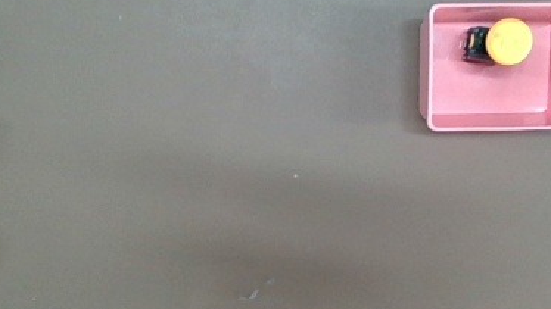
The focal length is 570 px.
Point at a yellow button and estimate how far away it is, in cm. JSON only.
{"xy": [510, 34], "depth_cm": 47.7}
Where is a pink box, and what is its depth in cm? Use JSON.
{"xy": [539, 93], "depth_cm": 56.4}
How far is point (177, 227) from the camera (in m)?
0.58
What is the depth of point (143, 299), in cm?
59.6
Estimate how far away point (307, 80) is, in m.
0.56
